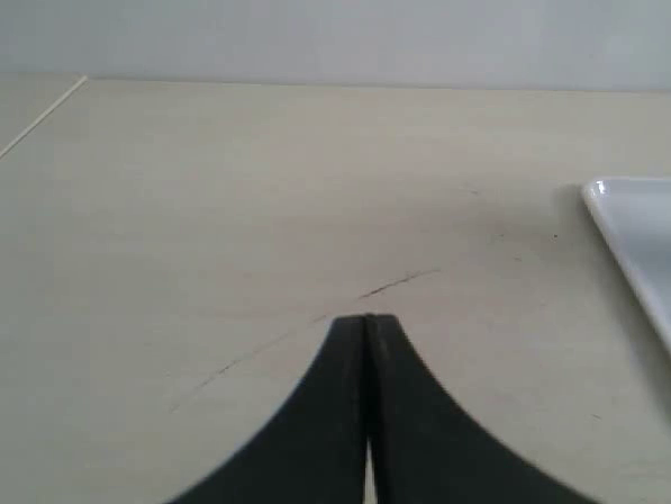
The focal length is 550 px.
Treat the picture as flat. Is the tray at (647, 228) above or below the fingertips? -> above
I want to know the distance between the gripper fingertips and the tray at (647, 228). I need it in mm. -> 394
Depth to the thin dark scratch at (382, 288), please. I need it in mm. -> 385
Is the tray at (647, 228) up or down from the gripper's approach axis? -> down
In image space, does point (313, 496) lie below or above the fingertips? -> below
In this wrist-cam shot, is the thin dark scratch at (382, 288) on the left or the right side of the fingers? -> right
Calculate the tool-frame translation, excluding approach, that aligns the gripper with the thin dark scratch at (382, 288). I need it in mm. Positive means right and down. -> (16, 115)
